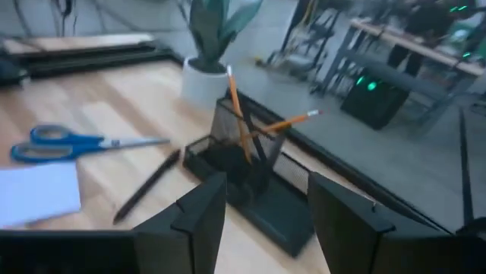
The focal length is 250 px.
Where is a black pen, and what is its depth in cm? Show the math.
Position in the image: (169, 163)
Endpoints: (113, 223), (180, 151)
Span in the image = sqrt((180 - 113)^2 + (223 - 151)^2) = 98 px
Physical span: about 13.9 cm
Depth = focal length * physical span / span in the image = 250 * 13.9 / 98 = 35.5 cm
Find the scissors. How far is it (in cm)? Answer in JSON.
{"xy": [56, 144], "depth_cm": 33.1}
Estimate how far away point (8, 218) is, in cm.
25.1
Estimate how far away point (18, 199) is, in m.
0.267
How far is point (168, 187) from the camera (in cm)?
33.5
